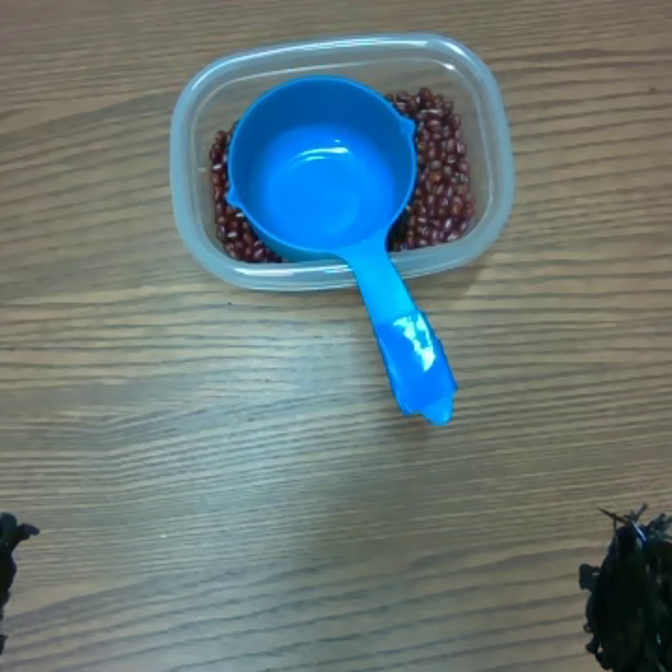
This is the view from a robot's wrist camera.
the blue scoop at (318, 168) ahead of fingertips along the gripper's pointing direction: 26 cm.
